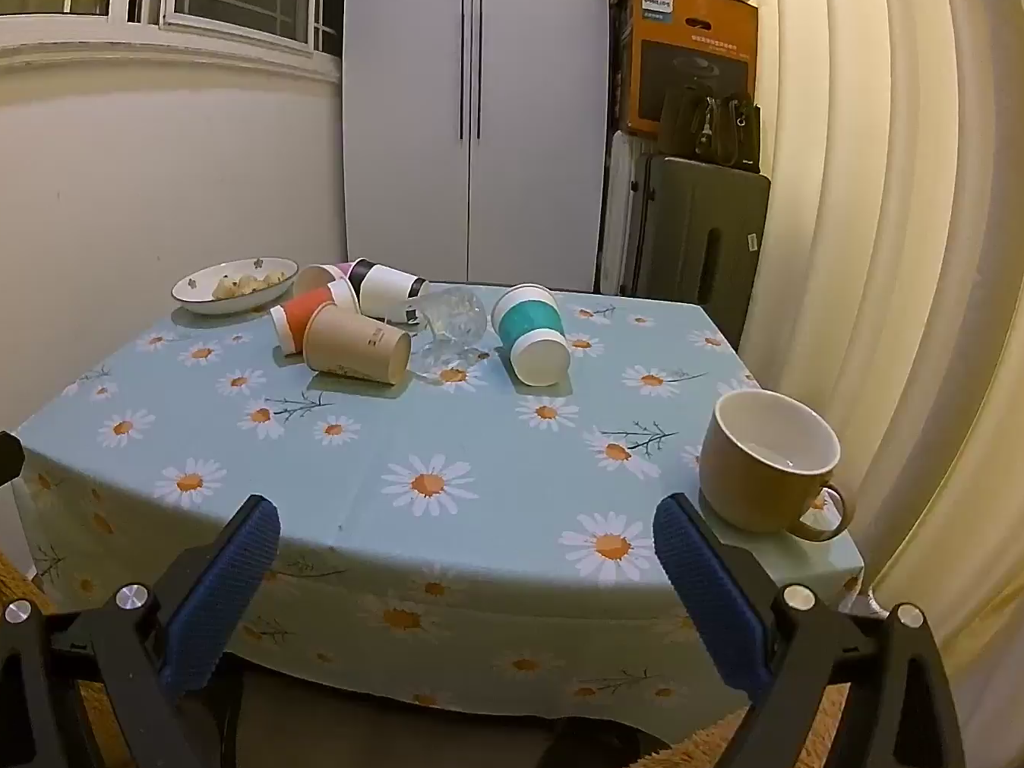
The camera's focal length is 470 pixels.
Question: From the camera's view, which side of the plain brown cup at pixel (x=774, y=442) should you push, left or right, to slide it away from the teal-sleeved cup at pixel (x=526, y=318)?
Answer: left

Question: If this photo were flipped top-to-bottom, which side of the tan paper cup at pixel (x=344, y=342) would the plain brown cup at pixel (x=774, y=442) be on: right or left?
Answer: right

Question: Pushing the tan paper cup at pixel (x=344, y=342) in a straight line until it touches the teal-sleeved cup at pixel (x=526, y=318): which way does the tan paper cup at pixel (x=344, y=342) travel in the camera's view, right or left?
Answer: right

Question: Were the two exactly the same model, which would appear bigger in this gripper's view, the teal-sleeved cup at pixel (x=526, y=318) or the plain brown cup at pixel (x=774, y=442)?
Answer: the plain brown cup

